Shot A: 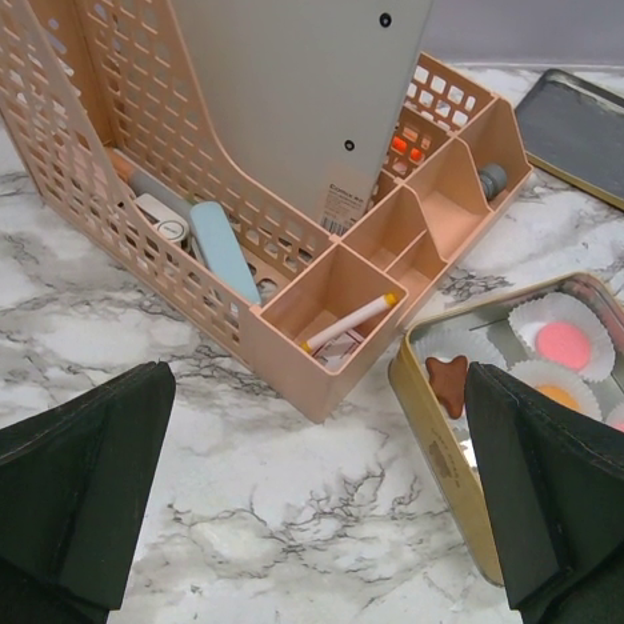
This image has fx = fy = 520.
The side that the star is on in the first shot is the right.
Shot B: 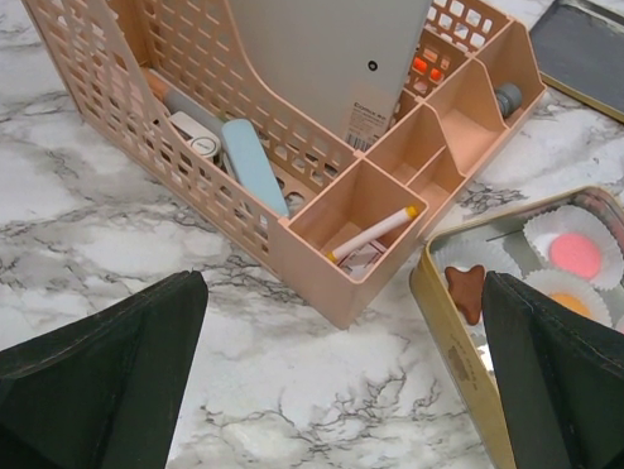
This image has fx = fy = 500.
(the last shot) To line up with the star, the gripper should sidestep right.
